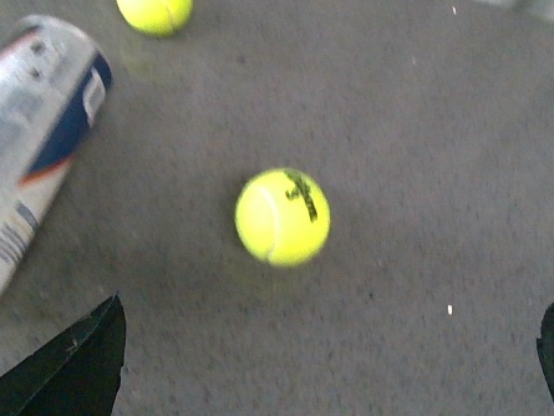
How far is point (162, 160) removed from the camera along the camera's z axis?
420 millimetres

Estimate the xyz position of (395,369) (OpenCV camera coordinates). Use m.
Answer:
(0.086, 0.118, 0.360)

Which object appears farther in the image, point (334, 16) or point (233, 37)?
point (334, 16)

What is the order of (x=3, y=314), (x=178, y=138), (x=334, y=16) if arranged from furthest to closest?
(x=334, y=16) → (x=178, y=138) → (x=3, y=314)

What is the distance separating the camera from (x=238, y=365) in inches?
13.29

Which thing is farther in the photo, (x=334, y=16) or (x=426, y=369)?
(x=334, y=16)

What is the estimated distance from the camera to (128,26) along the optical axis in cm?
50.1

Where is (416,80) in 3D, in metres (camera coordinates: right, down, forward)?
(0.159, -0.146, 0.561)

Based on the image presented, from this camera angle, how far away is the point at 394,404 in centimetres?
34.6

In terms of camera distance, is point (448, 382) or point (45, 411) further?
point (448, 382)

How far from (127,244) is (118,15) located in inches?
10.60

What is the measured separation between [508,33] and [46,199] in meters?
0.621

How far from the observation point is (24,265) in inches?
13.55

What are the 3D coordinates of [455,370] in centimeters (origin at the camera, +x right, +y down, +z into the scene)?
(13.4, 12.2, 37.0)

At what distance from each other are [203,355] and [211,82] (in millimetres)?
267

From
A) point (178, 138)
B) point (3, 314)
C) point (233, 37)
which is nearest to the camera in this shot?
point (3, 314)

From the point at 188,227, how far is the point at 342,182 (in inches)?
5.84

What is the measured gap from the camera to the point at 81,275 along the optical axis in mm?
349

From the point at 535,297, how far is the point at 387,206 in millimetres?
149

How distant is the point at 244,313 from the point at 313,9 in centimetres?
39.7

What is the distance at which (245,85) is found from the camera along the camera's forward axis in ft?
1.618

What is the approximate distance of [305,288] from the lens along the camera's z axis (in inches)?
14.97

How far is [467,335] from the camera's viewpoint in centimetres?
39.0
